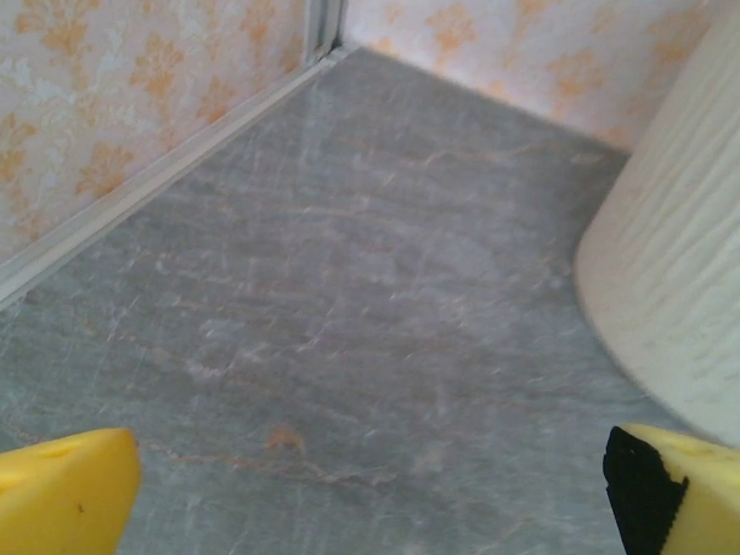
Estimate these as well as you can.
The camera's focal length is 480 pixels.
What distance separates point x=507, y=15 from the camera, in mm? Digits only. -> 501
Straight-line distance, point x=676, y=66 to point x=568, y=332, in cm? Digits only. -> 32.9
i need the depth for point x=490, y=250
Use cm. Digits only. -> 35.8
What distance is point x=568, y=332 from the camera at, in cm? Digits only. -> 32.0
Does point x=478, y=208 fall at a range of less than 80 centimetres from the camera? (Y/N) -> Y
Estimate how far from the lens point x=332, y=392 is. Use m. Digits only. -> 0.261
